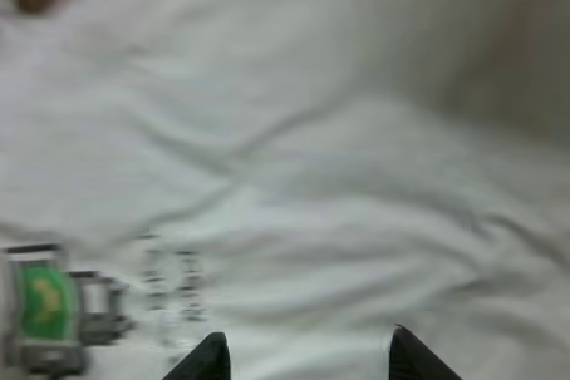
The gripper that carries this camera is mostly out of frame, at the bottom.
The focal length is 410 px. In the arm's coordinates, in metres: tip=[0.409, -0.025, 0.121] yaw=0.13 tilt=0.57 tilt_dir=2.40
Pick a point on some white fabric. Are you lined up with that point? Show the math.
White fabric: at (417, 154)
Spot straight below the gripper: (401, 279)
Error right in the picture ≈ 0.008 m
Error up in the picture ≈ 0.066 m
Picture right, in the arm's axes = (cos(yaw), sin(yaw)) = (cos(0.13), sin(0.13)) = (0.992, 0.130)
Picture up, in the arm's axes = (-sin(yaw), cos(yaw)) = (-0.130, 0.992)
Move = error right * picture right + error up * picture up = 0.008 * (0.992, 0.130) + 0.066 * (-0.130, 0.992) = (-0.001, 0.067) m
Goal = tip + move = (0.409, -0.025) + (-0.001, 0.067) = (0.408, 0.042) m
Length of the move = sqrt((-0.001)^2 + 0.067^2) = 0.067 m
Lined up (within 0.02 m)? 0.067 >= 0.02, so no
